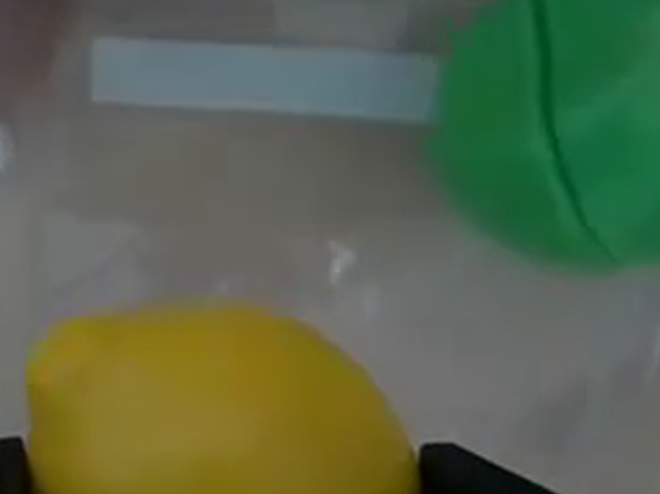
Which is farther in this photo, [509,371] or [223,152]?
[509,371]

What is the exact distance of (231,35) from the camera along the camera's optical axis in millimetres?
178

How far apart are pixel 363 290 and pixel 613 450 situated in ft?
0.237

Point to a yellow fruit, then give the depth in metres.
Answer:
[220, 492], 0.094 metres

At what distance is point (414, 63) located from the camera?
0.186 m

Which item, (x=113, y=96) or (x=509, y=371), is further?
(x=509, y=371)

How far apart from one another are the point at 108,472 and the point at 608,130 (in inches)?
3.66

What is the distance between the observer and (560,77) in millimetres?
149

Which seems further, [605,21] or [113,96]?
[113,96]

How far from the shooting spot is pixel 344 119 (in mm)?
187

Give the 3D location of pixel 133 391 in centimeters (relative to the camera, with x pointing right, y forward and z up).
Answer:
(-2.1, 9.5, -1.5)

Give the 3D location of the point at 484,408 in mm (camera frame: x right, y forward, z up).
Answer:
(34, 212, -37)

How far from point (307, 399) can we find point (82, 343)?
2.6cm

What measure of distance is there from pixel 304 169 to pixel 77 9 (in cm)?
5.4

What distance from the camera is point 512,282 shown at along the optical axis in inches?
8.04

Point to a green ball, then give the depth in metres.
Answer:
(599, 113), 0.147 metres

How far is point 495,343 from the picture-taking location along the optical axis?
0.682 ft

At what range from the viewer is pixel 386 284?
19.9 cm

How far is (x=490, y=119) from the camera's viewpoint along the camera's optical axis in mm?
154
